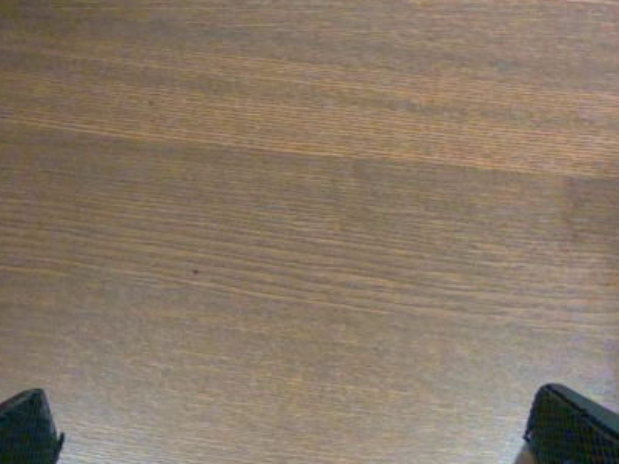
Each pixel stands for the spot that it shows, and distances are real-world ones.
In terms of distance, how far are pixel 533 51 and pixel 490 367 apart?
0.729 feet

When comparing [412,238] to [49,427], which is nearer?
[49,427]

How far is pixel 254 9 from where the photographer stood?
37.2 centimetres

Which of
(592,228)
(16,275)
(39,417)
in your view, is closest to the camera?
(39,417)

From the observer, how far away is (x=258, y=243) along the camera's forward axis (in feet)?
1.17

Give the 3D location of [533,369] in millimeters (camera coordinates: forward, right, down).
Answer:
(334, 150, 92)

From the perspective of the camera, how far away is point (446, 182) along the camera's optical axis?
0.35m

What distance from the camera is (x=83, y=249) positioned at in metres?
0.36

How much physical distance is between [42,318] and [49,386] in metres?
0.05

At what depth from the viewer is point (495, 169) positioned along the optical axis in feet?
1.14

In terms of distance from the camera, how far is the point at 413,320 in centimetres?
34.3

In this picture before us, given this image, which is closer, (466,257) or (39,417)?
(39,417)

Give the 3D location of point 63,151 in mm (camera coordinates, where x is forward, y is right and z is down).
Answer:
(371, -186, -61)

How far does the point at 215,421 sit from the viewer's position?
0.34 metres

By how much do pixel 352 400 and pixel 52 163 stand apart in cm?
28.0

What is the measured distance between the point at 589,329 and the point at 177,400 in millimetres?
285

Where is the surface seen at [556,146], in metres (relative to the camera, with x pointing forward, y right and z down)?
(0.347, 0.170, -0.059)

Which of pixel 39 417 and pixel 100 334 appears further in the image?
pixel 100 334

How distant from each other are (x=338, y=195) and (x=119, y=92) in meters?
0.18

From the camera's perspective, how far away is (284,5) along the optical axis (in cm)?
37.0

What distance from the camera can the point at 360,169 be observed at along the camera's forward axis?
0.35m

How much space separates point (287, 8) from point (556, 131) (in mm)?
211

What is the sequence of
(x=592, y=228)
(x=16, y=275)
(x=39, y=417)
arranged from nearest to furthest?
(x=39, y=417), (x=592, y=228), (x=16, y=275)
